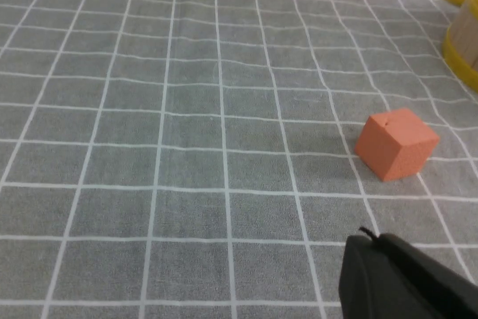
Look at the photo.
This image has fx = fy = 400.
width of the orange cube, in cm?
5.4 centimeters

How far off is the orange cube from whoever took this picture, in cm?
26.6 centimeters

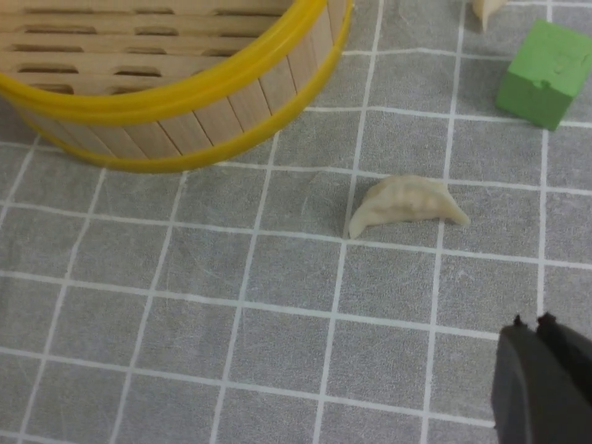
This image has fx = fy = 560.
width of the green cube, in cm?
3.4 centimeters

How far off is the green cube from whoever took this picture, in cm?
27.3 centimeters

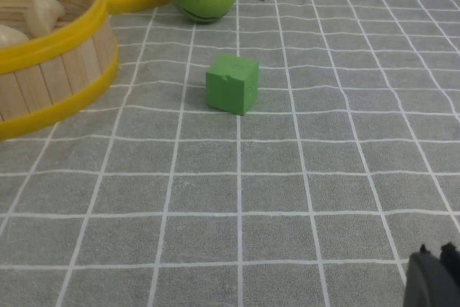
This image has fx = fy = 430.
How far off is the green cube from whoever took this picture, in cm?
34.9 centimeters

